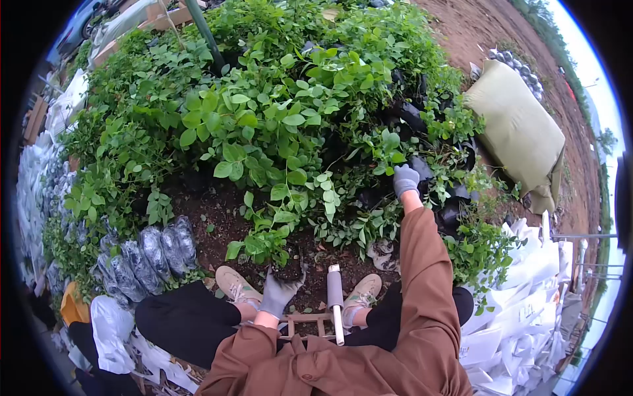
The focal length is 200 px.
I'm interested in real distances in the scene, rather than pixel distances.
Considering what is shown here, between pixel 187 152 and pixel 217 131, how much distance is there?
0.927ft

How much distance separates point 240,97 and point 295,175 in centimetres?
21.8

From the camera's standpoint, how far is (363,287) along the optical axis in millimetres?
678

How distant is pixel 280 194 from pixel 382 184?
0.369 metres

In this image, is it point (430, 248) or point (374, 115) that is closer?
point (430, 248)

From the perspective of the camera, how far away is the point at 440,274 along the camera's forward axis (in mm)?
302

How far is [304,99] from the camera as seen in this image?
0.458 m

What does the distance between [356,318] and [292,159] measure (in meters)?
0.517

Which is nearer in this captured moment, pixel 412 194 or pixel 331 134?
pixel 412 194

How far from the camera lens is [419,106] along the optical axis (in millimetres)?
681

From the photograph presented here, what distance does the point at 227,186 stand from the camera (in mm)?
726

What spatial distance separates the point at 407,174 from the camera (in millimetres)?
572

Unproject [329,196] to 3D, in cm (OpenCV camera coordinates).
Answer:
(1.9, -2.1, 50.8)

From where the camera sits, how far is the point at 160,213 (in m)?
0.512

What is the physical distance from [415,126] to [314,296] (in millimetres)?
735

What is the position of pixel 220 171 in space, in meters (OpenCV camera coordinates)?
(-0.208, -0.067, 0.376)

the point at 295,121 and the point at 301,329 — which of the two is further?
the point at 301,329

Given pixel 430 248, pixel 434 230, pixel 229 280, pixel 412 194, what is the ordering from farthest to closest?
pixel 229 280 → pixel 412 194 → pixel 434 230 → pixel 430 248

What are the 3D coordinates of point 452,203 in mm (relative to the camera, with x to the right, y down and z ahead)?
(488, -3, 645)

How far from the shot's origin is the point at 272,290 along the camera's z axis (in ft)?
1.501

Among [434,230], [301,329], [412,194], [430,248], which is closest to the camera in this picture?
[430,248]

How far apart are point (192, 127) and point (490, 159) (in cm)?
150.3

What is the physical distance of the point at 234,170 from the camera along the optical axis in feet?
1.348
